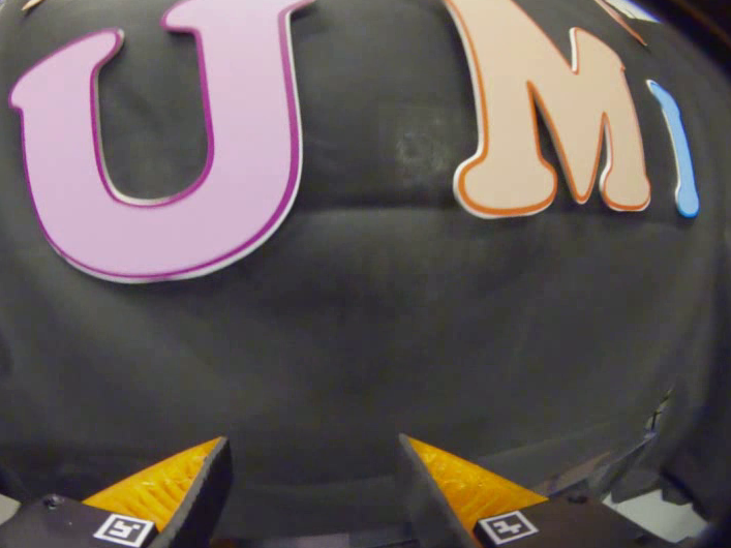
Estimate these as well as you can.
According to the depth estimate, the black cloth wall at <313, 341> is 11.1 in from the camera.
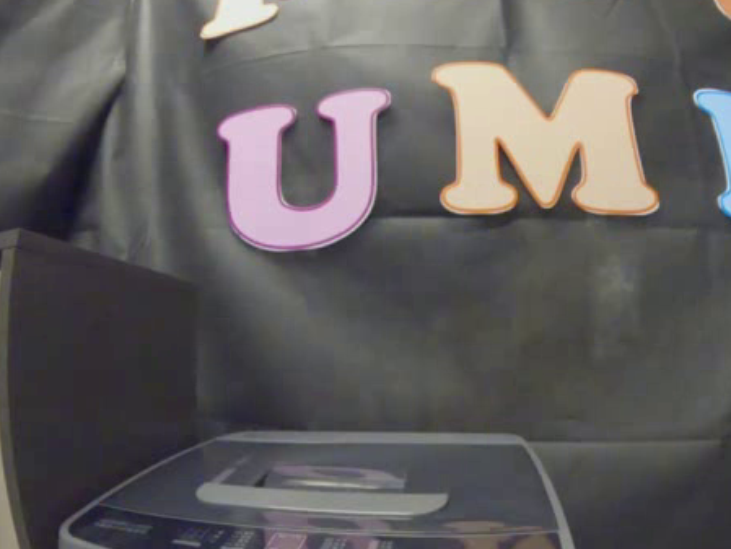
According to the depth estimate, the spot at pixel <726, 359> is 25.5 in from the camera.
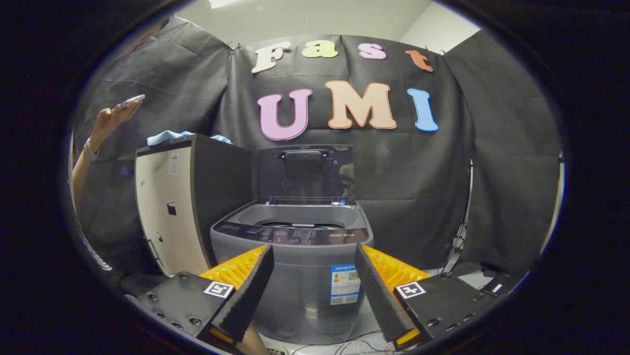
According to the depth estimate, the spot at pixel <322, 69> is 28.8 in from the camera.
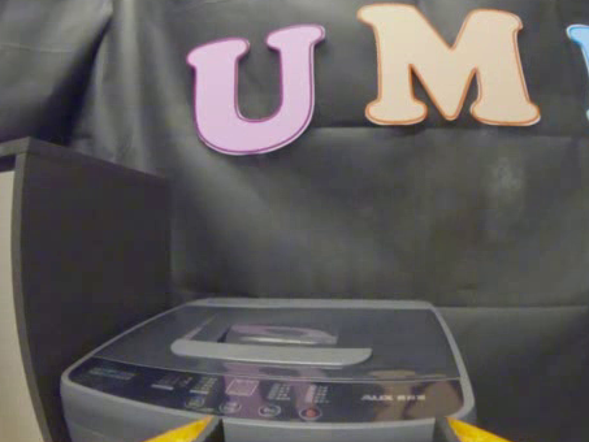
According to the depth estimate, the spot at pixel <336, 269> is 30.0 in from the camera.
